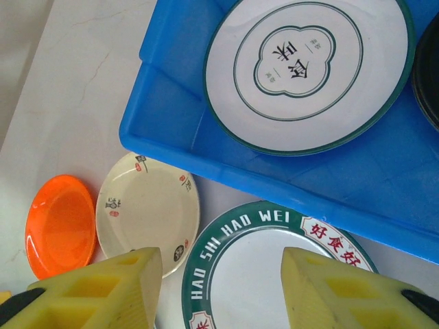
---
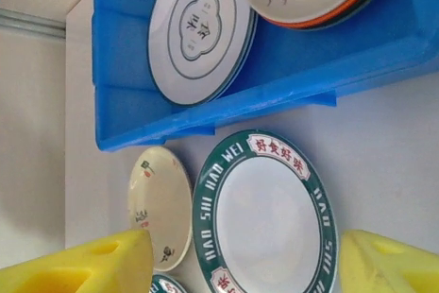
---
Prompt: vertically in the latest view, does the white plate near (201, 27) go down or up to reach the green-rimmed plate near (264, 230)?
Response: down

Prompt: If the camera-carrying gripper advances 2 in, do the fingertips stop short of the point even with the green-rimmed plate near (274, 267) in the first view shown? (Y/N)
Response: Y

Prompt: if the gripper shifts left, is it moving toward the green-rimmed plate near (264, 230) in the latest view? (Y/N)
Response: N

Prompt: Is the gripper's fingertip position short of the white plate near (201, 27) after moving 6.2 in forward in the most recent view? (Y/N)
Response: Y

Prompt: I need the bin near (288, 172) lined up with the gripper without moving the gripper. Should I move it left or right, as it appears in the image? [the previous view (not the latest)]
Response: left

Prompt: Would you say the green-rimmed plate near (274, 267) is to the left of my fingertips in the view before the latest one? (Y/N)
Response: N

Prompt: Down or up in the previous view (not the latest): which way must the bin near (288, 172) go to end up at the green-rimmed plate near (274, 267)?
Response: down

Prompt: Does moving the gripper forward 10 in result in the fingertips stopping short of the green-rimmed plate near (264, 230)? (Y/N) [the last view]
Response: N

